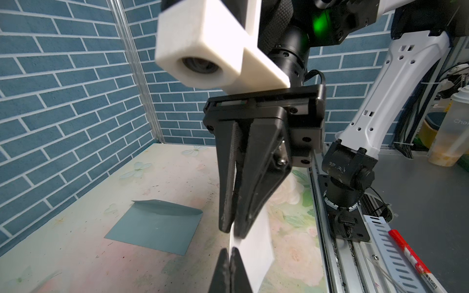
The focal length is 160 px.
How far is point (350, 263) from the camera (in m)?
0.31
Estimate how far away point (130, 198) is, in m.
0.52
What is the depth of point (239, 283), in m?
0.07
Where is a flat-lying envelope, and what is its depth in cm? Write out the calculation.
Location: (157, 225)
Endpoints: (148, 247), (159, 200)
Span in pixels = sqrt((159 - 148)^2 + (247 - 200)^2) = 48 px
True span: about 11.9 cm
Depth = focal length * true span / span in pixels = 160 * 11.9 / 48 = 39.7 cm
